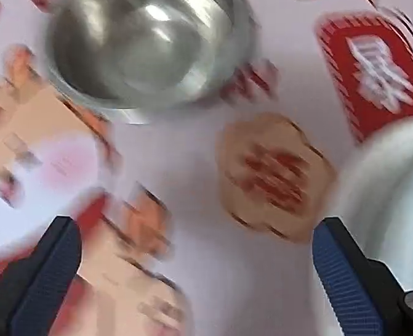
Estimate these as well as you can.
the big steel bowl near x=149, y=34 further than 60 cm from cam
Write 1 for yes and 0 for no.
0
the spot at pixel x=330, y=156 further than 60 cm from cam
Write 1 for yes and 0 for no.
0
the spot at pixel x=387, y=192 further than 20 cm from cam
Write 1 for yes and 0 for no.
1
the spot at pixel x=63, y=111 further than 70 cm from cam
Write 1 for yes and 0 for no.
0
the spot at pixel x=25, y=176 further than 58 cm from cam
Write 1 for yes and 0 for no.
0
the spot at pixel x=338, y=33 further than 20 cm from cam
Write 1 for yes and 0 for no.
1
